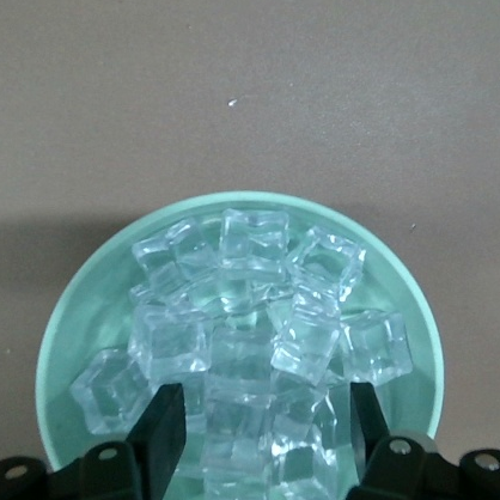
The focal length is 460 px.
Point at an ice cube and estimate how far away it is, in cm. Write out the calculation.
Pixel: (324, 263)
Edge pixels: (294, 249), (359, 278)
Span in pixels = √((359 - 294)² + (278 - 249)²) = 71 px
Real span ≈ 2.5 cm
Depth = focal length · real span / span in pixels = 460 · 2.5 / 71 = 16.2 cm
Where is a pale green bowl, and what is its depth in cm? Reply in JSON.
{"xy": [91, 318], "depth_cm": 15.6}
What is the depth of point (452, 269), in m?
0.210
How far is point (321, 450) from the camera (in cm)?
17.5
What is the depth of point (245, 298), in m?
0.170
